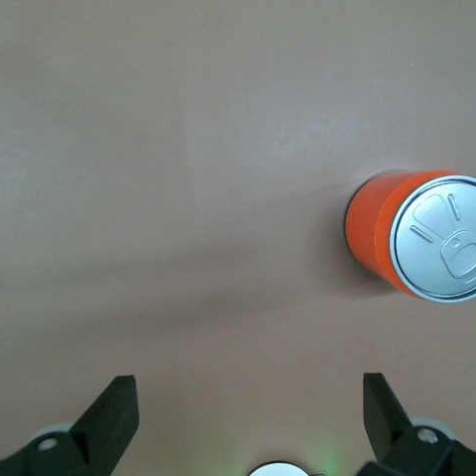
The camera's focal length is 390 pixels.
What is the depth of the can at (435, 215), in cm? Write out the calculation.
Real size ≈ 16.3 cm
Edge pixels: (409, 294), (450, 171)
Size in the image = √((450 - 409)² + (294 - 171)²) = 130 px
Distance = focal length × real size / size in the image = 390 × 16.3 / 130 = 48.9 cm
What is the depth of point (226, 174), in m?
0.657
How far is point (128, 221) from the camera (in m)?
0.662
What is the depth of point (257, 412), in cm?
72.8
